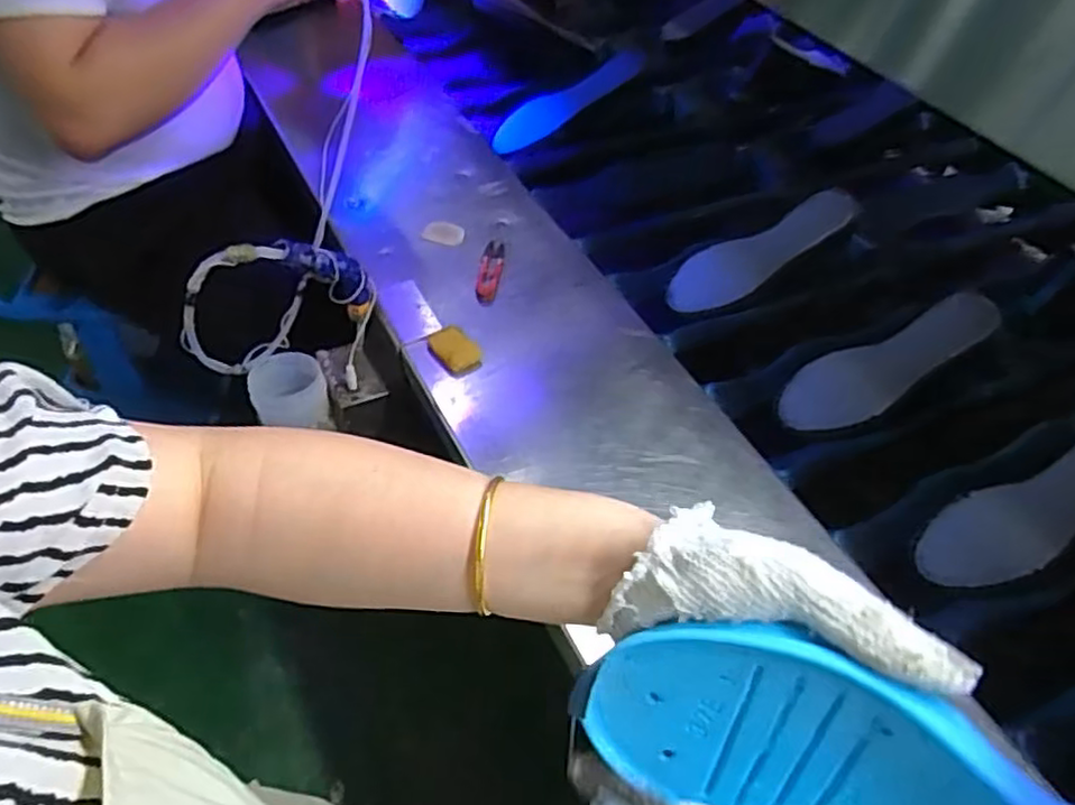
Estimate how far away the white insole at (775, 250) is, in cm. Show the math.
Edge pixels: (666, 302), (858, 206)
Actual size ≈ 24.6 cm
Size in the image = sqrt((858 - 666)^2 + (302 - 206)^2) = 215 px
Focal length ≈ 750 px
Distance = focal length * actual size / size in the image = 750 * 24.6 / 215 = 85.8 cm
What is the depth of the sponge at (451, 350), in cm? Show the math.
Edge pixels: (438, 330), (472, 371)
Actual size ≈ 5.1 cm
Size in the image = sqrt((472 - 438)^2 + (371 - 330)^2) = 53 px
Distance = focal length * actual size / size in the image = 750 * 5.1 / 53 = 72.2 cm
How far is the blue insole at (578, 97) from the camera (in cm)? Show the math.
Edge pixels: (491, 146), (644, 55)
Actual size ≈ 25.5 cm
Size in the image = sqrt((644 - 491)^2 + (146 - 55)^2) = 178 px
Distance = focal length * actual size / size in the image = 750 * 25.5 / 178 = 107.4 cm
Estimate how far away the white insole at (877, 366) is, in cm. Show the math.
Edge pixels: (780, 418), (1001, 314)
Actual size ≈ 24.5 cm
Size in the image = sqrt((1001 - 780)^2 + (418 - 314)^2) = 244 px
Distance = focal length * actual size / size in the image = 750 * 24.5 / 244 = 75.3 cm
